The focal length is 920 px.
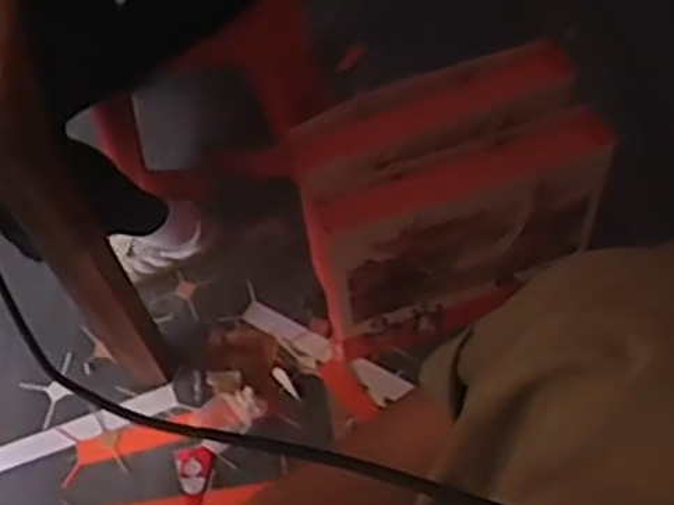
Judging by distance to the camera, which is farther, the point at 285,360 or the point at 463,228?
the point at 285,360

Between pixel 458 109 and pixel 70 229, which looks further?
pixel 458 109

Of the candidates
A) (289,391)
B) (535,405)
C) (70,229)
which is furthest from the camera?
(289,391)

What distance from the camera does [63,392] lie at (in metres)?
1.433

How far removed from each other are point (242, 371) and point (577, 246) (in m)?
0.582

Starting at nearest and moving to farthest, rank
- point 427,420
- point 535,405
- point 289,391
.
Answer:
point 535,405 < point 427,420 < point 289,391

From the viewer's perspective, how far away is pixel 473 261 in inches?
51.71

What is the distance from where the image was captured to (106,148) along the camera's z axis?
1323 millimetres

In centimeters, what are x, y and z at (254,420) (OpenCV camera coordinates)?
(-12.7, 25.9, 141.2)

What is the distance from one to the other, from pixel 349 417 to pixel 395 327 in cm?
15.9

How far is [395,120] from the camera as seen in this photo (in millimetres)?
1307

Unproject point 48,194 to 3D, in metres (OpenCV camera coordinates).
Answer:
(-0.303, -0.061, 0.961)

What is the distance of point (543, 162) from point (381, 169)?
23.5 cm

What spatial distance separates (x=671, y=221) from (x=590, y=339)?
4.170 feet

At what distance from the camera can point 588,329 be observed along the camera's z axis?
34.7 centimetres

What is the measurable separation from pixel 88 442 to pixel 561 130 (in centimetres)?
85.1

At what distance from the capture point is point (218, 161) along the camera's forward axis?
1586 mm

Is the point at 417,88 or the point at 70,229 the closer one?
the point at 70,229

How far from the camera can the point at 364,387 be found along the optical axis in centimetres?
145.5

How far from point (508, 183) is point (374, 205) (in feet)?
0.654

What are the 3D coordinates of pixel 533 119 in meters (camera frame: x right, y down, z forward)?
(0.284, -0.193, 1.324)

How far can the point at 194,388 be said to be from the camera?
1.448 meters

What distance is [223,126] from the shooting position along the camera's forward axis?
1507 mm
